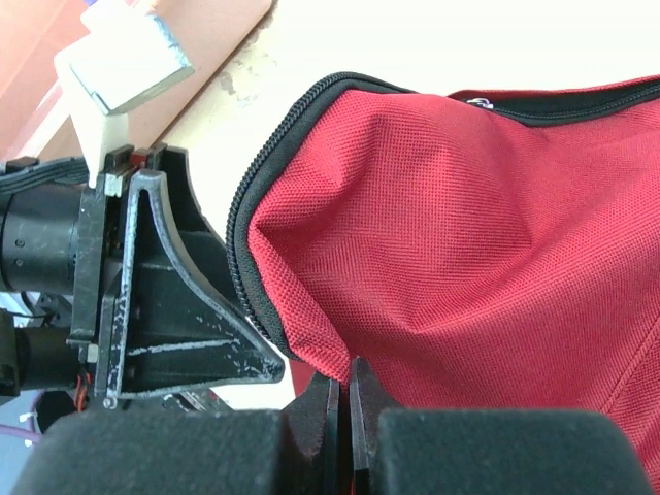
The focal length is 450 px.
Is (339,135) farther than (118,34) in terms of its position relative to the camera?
No

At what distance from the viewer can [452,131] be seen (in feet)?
0.524

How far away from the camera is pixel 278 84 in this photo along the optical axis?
0.422m

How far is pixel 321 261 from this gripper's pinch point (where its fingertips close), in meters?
0.035

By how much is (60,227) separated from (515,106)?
0.728 feet

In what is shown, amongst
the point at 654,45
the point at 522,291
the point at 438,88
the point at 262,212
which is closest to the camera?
the point at 262,212

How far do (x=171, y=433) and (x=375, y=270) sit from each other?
0.415 feet

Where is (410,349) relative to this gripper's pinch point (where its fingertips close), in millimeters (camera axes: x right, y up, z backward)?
(24, 2, -12)

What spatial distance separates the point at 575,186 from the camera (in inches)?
7.48

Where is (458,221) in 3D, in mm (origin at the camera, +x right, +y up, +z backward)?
(46, 9, -158)

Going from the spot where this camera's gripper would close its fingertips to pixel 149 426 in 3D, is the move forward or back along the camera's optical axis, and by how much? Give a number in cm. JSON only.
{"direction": "back", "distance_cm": 11.2}

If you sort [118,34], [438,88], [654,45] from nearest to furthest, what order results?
[118,34], [654,45], [438,88]

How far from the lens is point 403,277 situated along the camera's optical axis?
0.158 meters

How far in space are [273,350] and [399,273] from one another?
0.333 ft

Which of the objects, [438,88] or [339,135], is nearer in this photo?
[339,135]

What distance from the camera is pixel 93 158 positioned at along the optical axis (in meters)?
0.197

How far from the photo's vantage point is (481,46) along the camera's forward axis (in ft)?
1.074

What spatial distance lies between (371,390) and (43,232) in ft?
0.587

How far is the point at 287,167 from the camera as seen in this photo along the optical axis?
5.66 inches

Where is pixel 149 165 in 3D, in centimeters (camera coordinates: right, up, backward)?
(-9.3, 4.2, -23.5)

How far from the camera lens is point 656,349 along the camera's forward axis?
0.185m

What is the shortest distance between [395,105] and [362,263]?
2.15 inches

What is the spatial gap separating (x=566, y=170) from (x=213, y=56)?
36.1cm

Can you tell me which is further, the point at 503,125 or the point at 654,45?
the point at 654,45

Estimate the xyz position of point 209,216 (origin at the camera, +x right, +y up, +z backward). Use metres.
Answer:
(-0.116, 0.030, -0.441)

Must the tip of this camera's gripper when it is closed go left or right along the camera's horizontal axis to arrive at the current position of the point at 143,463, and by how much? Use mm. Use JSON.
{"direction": "left", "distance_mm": 18}

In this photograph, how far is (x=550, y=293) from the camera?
167 mm
